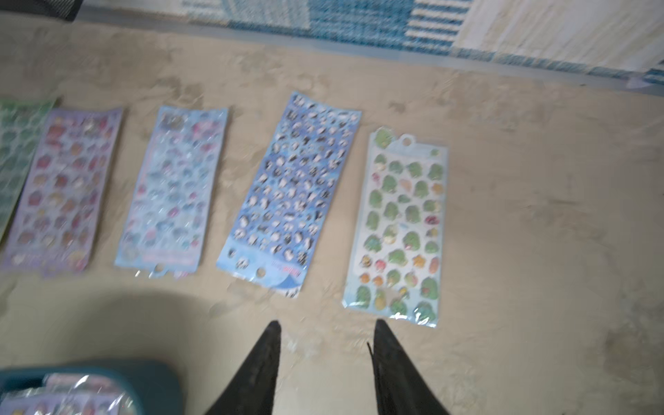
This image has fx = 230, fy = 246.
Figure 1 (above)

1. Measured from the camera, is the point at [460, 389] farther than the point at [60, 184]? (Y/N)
N.
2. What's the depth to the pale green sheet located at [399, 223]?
26.6 cm.
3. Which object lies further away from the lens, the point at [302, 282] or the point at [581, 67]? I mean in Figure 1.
The point at [581, 67].
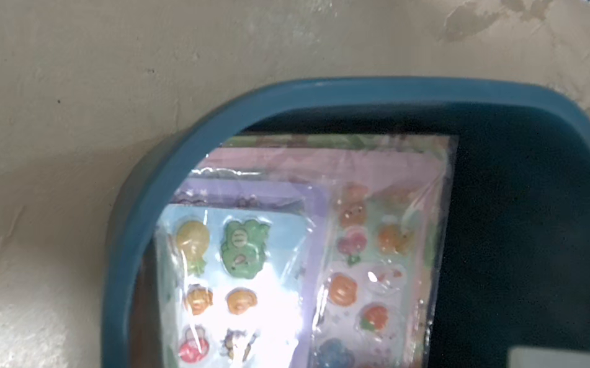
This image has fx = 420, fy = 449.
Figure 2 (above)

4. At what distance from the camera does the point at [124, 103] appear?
13.3 cm.
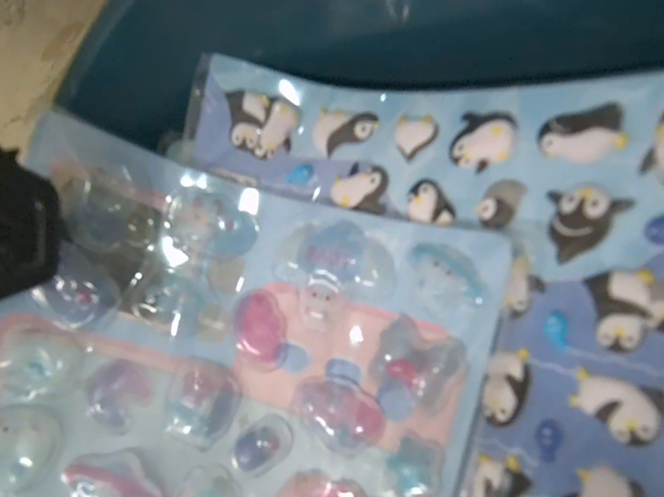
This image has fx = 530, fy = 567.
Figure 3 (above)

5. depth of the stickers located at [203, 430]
10.2 cm.
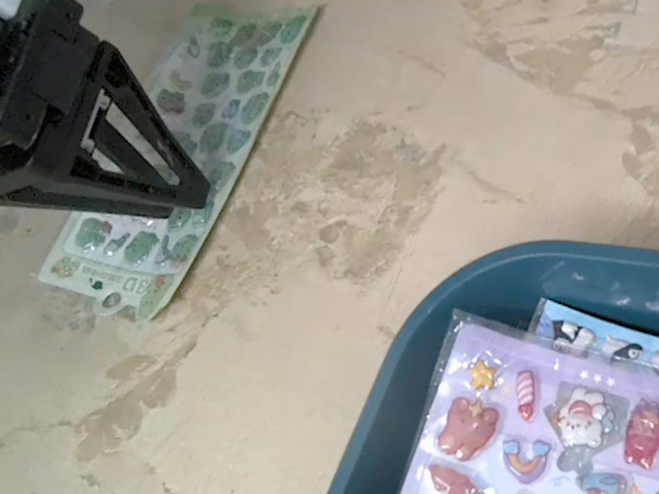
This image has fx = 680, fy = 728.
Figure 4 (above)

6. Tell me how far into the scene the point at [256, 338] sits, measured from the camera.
35.1 cm.
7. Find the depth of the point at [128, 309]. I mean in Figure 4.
40.8 cm.
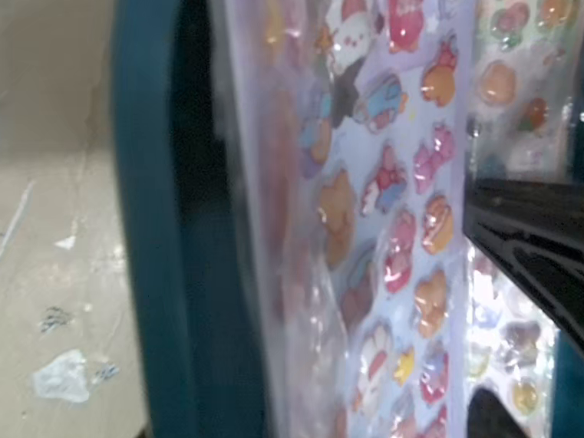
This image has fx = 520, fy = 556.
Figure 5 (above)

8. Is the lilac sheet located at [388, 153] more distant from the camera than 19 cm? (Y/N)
N.
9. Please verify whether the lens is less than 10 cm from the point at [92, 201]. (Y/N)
N.
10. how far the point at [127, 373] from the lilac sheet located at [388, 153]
11.0 cm.
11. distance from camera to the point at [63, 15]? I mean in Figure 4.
35.2 cm.
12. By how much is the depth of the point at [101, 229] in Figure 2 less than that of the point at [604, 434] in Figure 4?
5.9 cm.
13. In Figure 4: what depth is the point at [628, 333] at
21.2 cm.
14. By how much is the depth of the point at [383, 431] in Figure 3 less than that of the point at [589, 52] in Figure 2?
17.0 cm.
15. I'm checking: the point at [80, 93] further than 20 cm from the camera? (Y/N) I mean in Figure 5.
N.
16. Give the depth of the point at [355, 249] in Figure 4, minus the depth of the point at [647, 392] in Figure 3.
26.7 cm.
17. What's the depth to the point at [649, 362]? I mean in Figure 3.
8.0 cm.
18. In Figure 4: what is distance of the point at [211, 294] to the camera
38.1 cm.
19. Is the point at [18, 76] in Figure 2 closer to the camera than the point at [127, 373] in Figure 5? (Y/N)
Y.
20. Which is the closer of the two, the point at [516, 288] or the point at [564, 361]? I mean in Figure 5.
The point at [516, 288].
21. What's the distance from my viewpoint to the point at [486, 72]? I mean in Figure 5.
12.1 cm.
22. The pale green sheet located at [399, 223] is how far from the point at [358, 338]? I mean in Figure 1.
12.2 cm.
